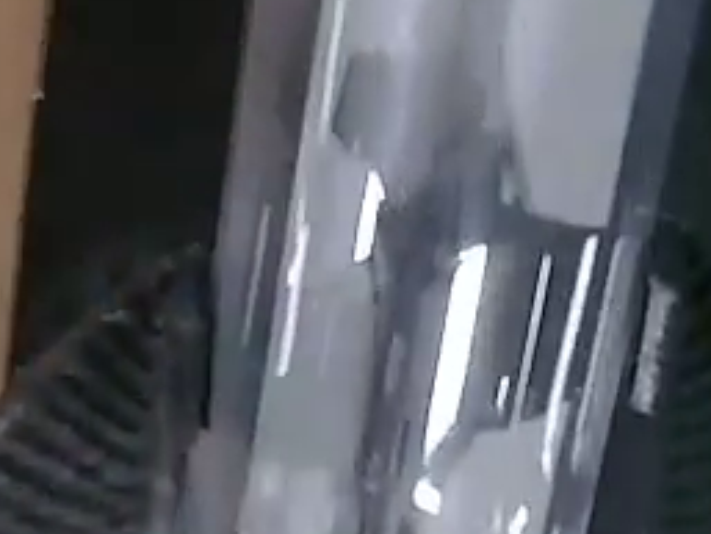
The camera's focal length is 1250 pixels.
Prompt: Tell me how far into the scene the spot at pixel <704, 430> sits, measured from the camera.
Response: 0.105 m

Prompt: For this image, determine the depth of the spot at pixel <6, 441>.
Response: 0.106 m

Prompt: Between the spot at pixel <175, 4> and the spot at pixel <109, 499>, which is further from where the shot was taken?
Response: the spot at pixel <175, 4>

